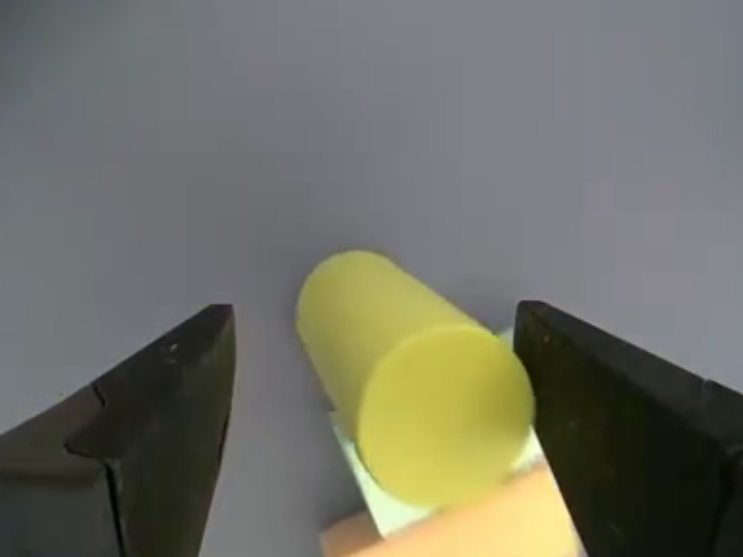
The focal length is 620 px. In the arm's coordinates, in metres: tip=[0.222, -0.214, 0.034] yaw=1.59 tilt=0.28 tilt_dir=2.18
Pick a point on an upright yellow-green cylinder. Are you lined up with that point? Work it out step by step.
Upright yellow-green cylinder: at (424, 391)
Spot straight below the gripper: (370, 334)
Offset right in the image ≈ 0.002 m
Offset up in the image ≈ -0.002 m
Image right, in the arm's axes = (cos(yaw), sin(yaw)) = (cos(1.59), sin(1.59)) = (-0.019, 1.000)
Image up, in the arm's axes = (-sin(yaw), cos(yaw)) = (-1.000, -0.019)
Move = offset right · image right + offset up · image up = 0.002 · (-0.019, 1.000) + (-0.002) · (-1.000, -0.019) = (0.002, 0.002) m
New position = tip + move = (0.222, -0.214) + (0.002, 0.002) = (0.224, -0.212) m
Distance to move = √(0.002² + 0.002²) = 0.003 m
Lined up (within 0.02 m)? 0.003 < 0.02, so yes
